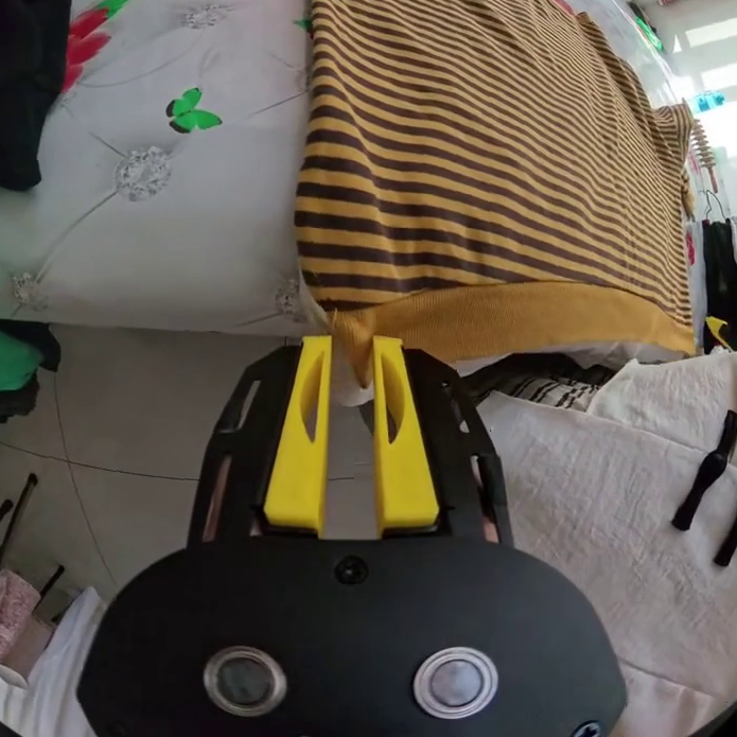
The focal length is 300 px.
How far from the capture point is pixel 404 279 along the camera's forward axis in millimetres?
157

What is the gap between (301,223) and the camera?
128 mm

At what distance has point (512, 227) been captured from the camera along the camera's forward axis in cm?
17.3

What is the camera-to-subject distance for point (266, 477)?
0.07 meters

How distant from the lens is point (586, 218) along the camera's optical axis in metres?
0.20

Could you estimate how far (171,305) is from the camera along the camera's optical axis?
14.5 centimetres

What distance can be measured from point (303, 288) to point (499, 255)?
12.7 cm

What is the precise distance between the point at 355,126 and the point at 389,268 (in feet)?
0.26

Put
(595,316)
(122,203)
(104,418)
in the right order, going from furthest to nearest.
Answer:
(104,418) → (595,316) → (122,203)

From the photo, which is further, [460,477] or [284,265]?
[284,265]

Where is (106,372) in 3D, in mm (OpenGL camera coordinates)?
(-844, -37, -733)

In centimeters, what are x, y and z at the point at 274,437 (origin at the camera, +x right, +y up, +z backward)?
(-2.6, -1.9, -7.8)

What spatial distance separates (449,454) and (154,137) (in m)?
0.20

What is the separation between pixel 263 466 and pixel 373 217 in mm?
124

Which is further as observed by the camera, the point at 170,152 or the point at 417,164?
the point at 417,164

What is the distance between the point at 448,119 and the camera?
0.15 metres

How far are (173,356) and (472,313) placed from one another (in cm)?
93.1

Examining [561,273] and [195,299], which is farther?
[561,273]

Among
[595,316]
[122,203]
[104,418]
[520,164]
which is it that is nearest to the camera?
[122,203]

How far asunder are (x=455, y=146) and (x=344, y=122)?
0.08 metres

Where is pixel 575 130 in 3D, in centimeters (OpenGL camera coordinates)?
(21.1, 22.7, -19.0)

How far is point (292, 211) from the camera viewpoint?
0.14m

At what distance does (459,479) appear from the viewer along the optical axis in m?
0.07
